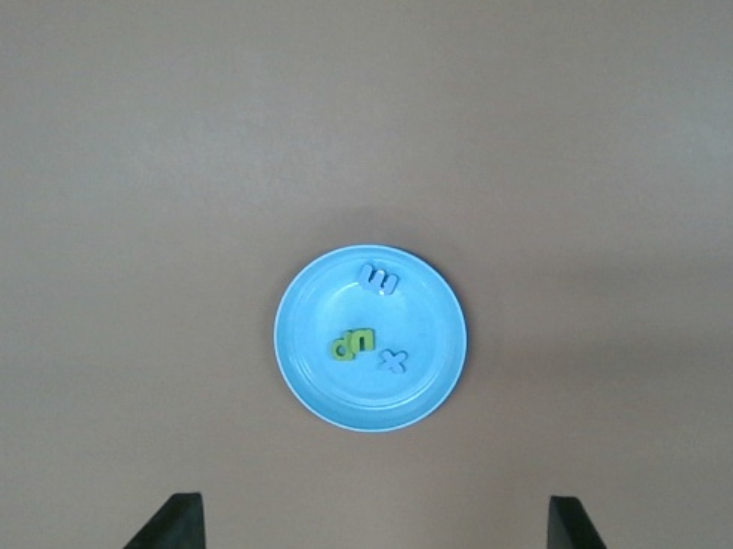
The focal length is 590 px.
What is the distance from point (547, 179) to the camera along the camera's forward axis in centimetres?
58.5

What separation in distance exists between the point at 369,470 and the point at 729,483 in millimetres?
401

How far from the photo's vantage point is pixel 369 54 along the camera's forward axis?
23.25 inches

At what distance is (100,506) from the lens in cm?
69.1

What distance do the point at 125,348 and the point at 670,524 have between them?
25.21 inches

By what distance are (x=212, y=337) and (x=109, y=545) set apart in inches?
11.54

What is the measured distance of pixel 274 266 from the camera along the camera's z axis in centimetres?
62.9

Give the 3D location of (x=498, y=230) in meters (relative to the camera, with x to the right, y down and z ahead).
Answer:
(0.137, -0.045, 0.597)

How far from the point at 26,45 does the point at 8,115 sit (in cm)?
7.2

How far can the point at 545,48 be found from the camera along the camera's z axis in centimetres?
57.0

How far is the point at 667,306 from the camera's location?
23.04 inches

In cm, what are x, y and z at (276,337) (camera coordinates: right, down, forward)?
(-9.3, 6.6, 61.2)

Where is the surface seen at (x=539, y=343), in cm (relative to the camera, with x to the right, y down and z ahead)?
(18.4, 7.4, 60.6)

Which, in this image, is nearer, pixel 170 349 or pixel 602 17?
pixel 602 17

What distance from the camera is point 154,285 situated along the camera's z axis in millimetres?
648

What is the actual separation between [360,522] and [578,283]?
36.3 cm

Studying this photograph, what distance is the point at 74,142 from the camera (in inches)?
25.07

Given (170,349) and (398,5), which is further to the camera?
(170,349)

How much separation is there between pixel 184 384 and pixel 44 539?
10.63 inches

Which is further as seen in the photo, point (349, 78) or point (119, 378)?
point (119, 378)

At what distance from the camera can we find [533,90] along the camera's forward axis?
0.576 metres
